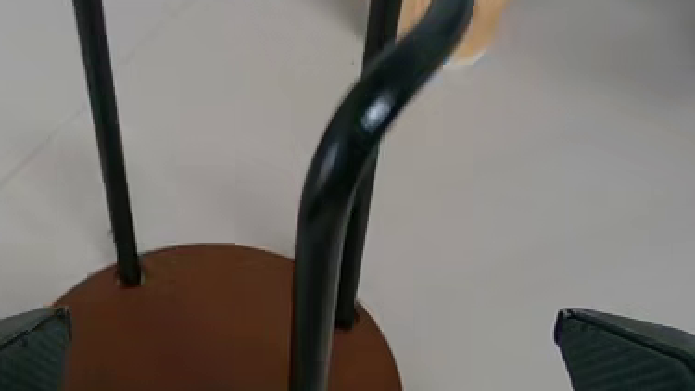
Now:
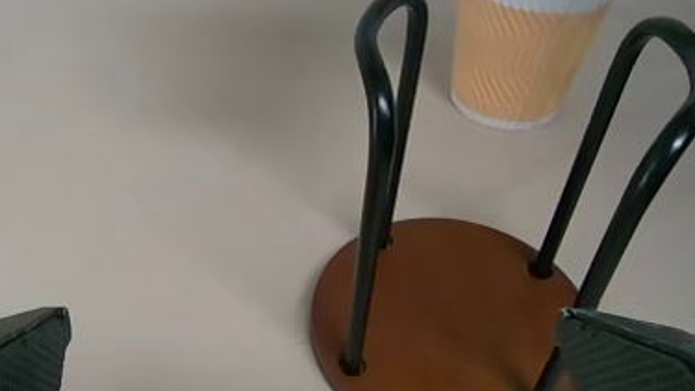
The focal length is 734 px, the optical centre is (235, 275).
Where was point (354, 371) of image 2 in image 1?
out of view
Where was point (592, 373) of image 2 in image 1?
on the gripper
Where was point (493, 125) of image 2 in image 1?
out of view
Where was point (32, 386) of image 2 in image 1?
on the gripper
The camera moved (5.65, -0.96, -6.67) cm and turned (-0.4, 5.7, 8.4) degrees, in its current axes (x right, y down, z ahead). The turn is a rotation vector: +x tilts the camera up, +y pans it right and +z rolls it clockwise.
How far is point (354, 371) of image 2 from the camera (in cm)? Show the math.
Same point in image 1: out of view, so can't triangulate
Estimated depth ≈ 25.6 cm
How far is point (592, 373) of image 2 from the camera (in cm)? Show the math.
Same point in image 1: it moves with the camera, so can't triangulate
Estimated depth ≈ 9.6 cm
